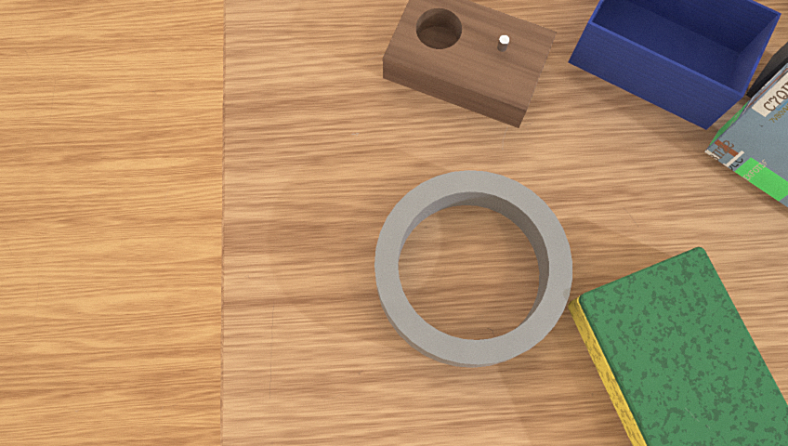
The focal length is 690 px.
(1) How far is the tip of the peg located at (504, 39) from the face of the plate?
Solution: 0.8 cm
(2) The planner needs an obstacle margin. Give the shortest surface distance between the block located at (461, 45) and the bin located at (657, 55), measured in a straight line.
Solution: 1.3 cm
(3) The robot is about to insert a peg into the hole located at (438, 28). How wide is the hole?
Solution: 2.6 cm
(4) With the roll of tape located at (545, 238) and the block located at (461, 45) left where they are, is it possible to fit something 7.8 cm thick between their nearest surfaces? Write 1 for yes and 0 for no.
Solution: 0
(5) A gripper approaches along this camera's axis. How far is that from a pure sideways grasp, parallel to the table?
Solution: 75°
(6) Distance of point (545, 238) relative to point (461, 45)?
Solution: 11.6 cm
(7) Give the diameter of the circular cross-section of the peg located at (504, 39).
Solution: 0.5 cm
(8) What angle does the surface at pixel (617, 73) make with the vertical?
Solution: 0°
